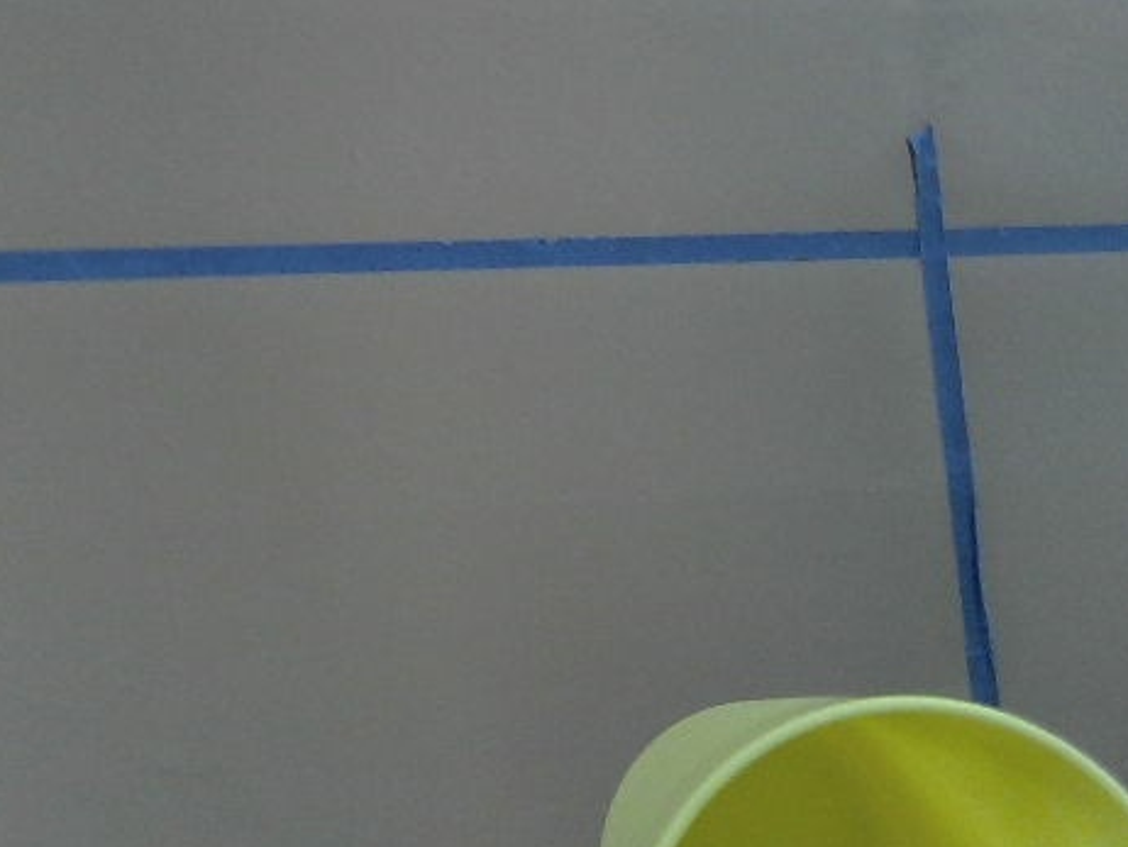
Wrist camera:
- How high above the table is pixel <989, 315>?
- 0.0 cm.
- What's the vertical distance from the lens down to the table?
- 35.9 cm.
